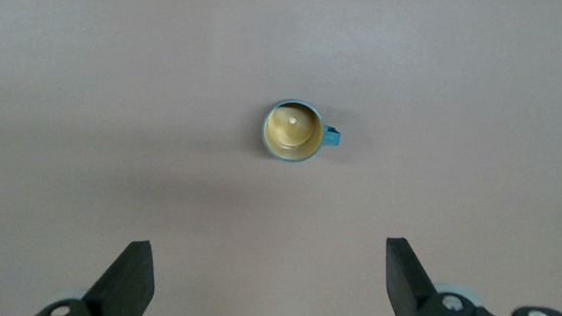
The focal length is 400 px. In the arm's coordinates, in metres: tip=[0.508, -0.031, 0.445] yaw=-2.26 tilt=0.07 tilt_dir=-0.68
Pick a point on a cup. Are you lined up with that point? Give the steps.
Cup: at (293, 131)
Where the gripper would land: (286, 127)
Gap right in the image ≈ 0.012 m
Gap up in the image ≈ -0.007 m
Image right, in the arm's axes = (cos(yaw), sin(yaw)) = (cos(-2.26), sin(-2.26)) = (-0.636, -0.772)
Image up, in the arm's axes = (-sin(yaw), cos(yaw)) = (0.772, -0.636)
Move = gap right * image right + gap up * image up = 0.012 * (-0.636, -0.772) + (-0.007) * (0.772, -0.636) = (-0.013, -0.005) m
Goal = tip + move = (0.508, -0.031) + (-0.013, -0.005) = (0.495, -0.036) m
Distance to move = sqrt((-0.013)^2 + (-0.005)^2) = 0.014 m
Lined up (within 0.02 m)? 0.014 < 0.02, so yes
